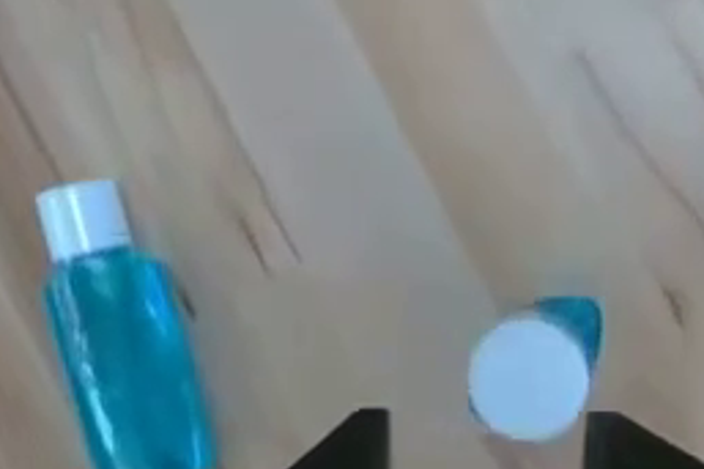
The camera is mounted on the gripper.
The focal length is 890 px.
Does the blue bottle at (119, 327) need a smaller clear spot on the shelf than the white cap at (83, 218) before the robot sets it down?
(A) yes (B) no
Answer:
(B) no
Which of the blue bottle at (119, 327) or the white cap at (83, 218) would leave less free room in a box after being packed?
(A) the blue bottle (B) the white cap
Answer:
(A) the blue bottle
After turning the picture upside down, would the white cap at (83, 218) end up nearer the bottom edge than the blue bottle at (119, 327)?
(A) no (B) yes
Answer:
(B) yes
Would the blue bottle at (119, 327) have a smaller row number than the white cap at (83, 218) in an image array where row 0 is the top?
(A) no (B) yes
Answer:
(A) no
